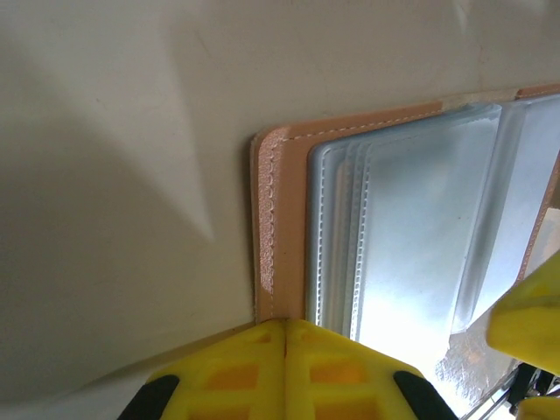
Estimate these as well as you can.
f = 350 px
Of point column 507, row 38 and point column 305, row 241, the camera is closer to point column 305, row 241.
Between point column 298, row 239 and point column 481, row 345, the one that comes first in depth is point column 298, row 239.
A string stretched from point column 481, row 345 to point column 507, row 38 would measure 178 millimeters.
